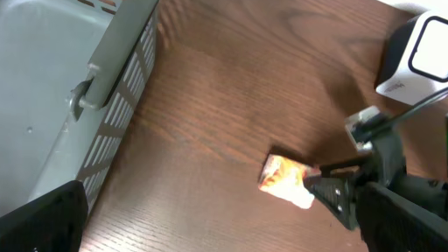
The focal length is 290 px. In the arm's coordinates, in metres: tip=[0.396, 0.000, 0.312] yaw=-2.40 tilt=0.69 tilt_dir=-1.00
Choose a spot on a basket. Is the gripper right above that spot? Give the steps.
Basket: pixel (47, 1)
Spot straight below the gripper: (186, 170)
Offset right in the picture ≈ -0.211 m
Offset up in the picture ≈ 0.235 m
Picture right, in the arm's axes = (cos(yaw), sin(yaw)) = (cos(-2.40), sin(-2.40)) = (-0.737, -0.675)
Picture up, in the arm's axes = (-sin(yaw), cos(yaw)) = (0.675, -0.737)
Move = offset right × picture right + offset up × picture up = -0.211 × (-0.737, -0.675) + 0.235 × (0.675, -0.737) = (0.314, -0.031) m
New position = tip + move = (0.396, 0.000) + (0.314, -0.031) = (0.710, -0.031) m
Length of the move = √(0.314² + (-0.031)²) = 0.316 m
Lined up (within 0.02 m)? 0.316 ≥ 0.02, so no
